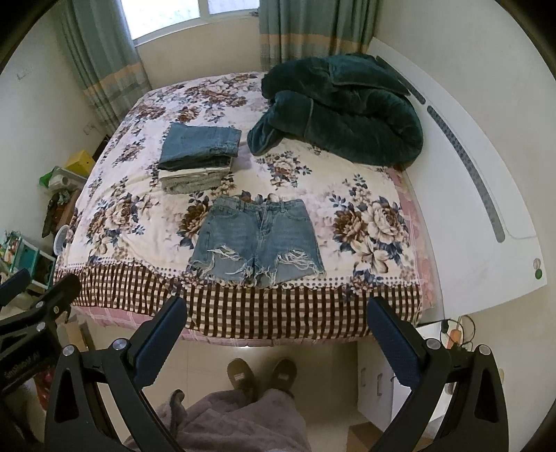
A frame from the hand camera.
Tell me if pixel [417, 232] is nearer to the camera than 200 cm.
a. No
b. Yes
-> b. Yes
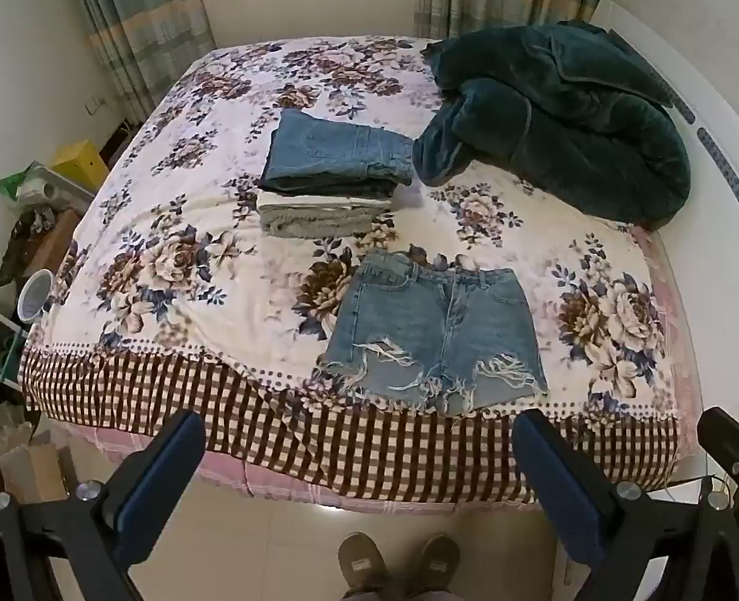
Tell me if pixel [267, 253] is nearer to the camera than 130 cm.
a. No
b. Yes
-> b. Yes
